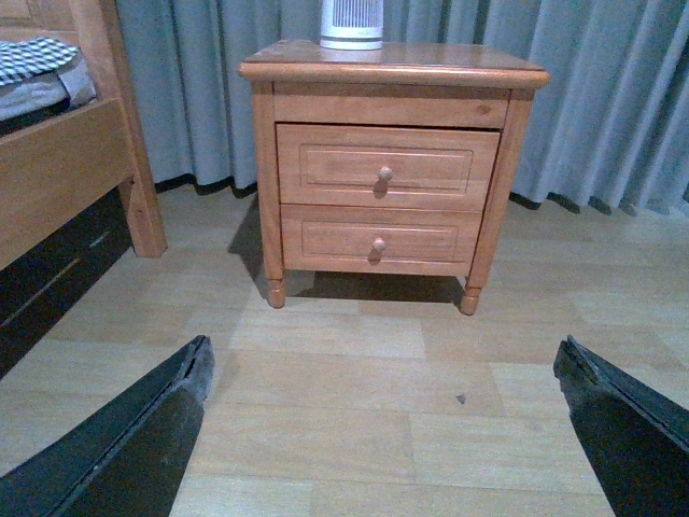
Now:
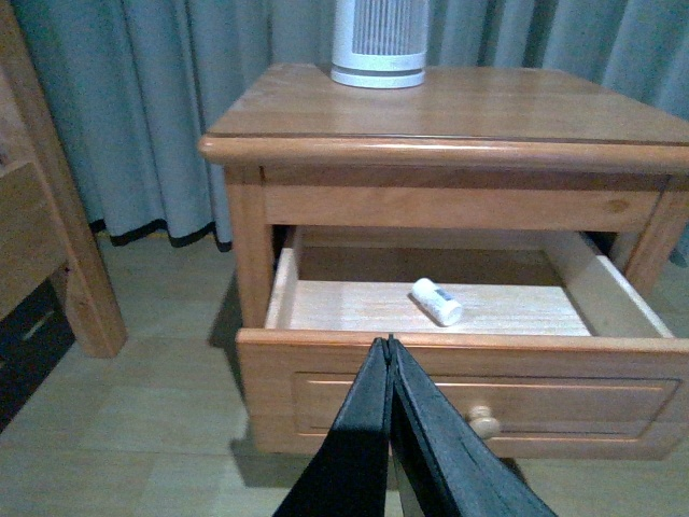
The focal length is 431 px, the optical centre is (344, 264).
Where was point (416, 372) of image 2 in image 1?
on the gripper
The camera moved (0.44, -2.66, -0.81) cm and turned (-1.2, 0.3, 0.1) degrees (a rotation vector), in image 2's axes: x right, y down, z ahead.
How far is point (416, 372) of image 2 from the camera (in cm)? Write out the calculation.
Same point in image 1: it moves with the camera, so can't triangulate
Depth by eye ≈ 8.6 cm
